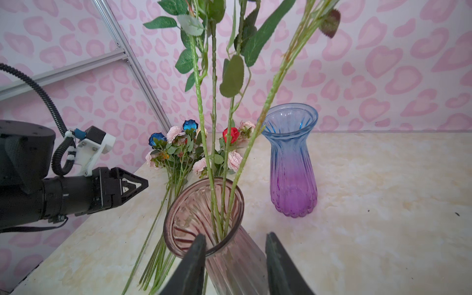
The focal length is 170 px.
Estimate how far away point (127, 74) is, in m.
0.744
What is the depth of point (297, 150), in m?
0.284
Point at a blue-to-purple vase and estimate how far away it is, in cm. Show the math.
Location: (290, 119)
Edge pixels: (289, 215), (290, 103)
Size in pixels = sqrt((290 - 289)**2 + (215 - 103)**2) = 112 px
Real size ~ 22.4 cm
Depth = focal length * real size / size in pixels = 170 * 22.4 / 112 = 34.0 cm
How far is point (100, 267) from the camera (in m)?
0.413
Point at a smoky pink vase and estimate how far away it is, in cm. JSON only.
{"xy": [235, 263], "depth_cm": 21.2}
